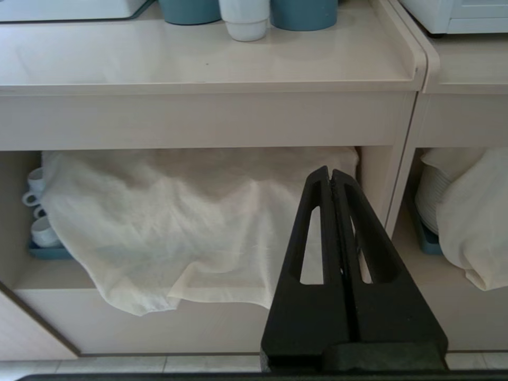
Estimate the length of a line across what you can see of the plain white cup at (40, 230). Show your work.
Physical span ≈ 7.0 cm
Edge pixels: (35, 220), (49, 247)
Span in pixels = sqrt((49 - 35)^2 + (247 - 220)^2) = 30 px
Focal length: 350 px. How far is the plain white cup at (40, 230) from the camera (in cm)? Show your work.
Depth = focal length * physical span / span in pixels = 350 * 7.0 / 30 = 81.7 cm
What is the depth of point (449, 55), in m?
0.487
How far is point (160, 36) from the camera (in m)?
0.550
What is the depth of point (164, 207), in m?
0.730
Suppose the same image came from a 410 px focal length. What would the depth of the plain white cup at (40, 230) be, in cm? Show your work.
Depth = focal length * physical span / span in pixels = 410 * 7.0 / 30 = 95.7 cm
